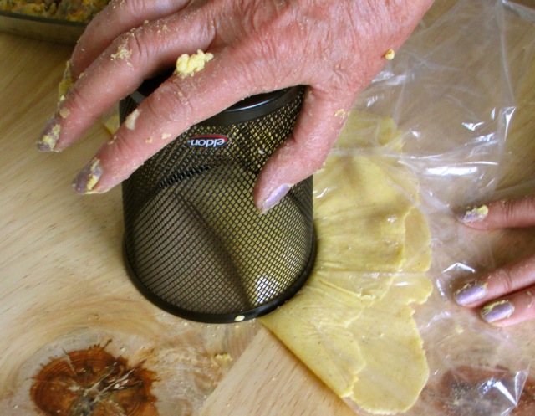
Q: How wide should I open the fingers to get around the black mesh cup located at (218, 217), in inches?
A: 3.4 inches.
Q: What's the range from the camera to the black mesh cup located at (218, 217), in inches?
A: 16.6 inches.
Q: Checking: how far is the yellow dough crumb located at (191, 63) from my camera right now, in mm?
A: 339 millimeters.
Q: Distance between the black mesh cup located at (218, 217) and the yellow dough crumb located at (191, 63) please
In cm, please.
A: 9.9 centimeters.
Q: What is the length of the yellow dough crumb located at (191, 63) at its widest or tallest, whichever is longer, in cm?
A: 1.5 centimeters.
